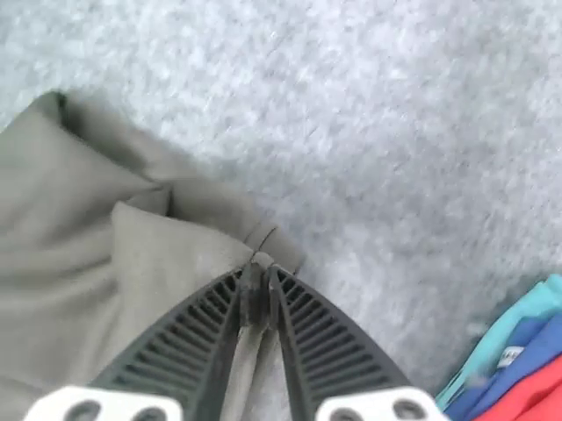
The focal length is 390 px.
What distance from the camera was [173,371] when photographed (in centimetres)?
7.3

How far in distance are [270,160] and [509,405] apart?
162 mm

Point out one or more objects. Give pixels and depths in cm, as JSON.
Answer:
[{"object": "olive shirt", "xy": [97, 264], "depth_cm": 15.5}]

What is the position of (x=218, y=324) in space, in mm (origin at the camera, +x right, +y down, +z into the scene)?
(-16, 25, 88)

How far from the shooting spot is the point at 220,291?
0.336ft

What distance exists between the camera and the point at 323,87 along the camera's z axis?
0.200 metres

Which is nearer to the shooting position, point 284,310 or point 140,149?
point 284,310

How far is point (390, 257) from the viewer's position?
8.35 inches

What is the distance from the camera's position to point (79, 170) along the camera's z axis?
0.145 metres

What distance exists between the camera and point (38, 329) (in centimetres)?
15.9

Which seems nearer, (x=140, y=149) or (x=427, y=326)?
(x=140, y=149)

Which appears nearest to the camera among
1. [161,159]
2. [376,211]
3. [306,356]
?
[306,356]

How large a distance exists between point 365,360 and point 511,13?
209 millimetres

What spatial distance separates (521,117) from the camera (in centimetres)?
21.2

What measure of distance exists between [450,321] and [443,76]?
132 mm

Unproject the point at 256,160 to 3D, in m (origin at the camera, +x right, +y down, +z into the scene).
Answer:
(-0.017, -0.026, 0.200)

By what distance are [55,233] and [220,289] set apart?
0.278ft

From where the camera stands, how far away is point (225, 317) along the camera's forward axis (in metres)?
0.091
